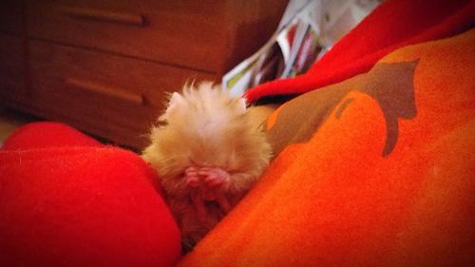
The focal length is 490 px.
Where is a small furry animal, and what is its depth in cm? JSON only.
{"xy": [207, 156], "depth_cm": 36.6}
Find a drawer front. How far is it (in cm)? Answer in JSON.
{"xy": [102, 90], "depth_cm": 89.4}
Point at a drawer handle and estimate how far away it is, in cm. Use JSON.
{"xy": [104, 15], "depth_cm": 81.8}
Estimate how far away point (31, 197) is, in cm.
31.9
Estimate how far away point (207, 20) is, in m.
0.737
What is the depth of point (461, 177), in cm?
34.1
